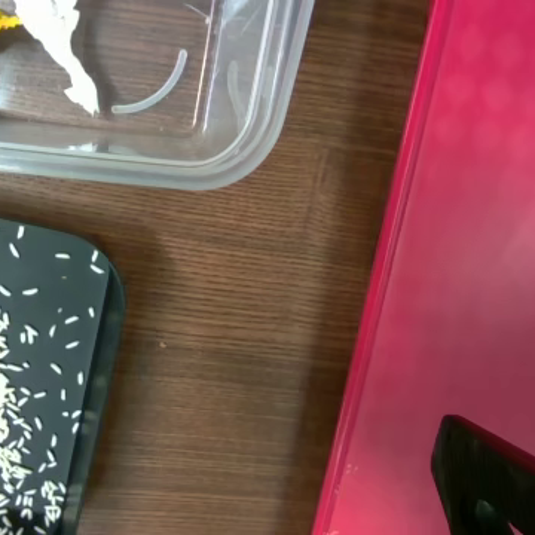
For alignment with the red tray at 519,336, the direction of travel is right.
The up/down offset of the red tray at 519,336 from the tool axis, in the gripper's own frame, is 64 mm down.
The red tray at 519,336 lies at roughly 241 mm from the camera.
